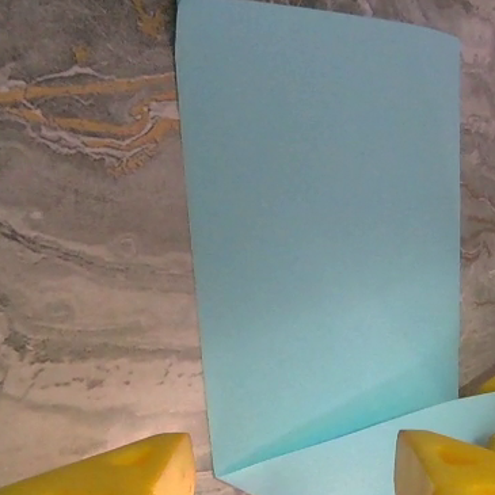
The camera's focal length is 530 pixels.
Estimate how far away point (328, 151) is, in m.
0.133
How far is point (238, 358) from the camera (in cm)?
12.0
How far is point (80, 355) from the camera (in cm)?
9.6
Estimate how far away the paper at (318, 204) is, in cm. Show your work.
Physical size ≈ 10.9 cm
Edge pixels: (318, 11), (318, 444)
Apparent size = 444 − 11 = 433 px
Depth = focal length × physical size ÷ apparent size = 530 × 10.9 ÷ 433 = 13.3 cm
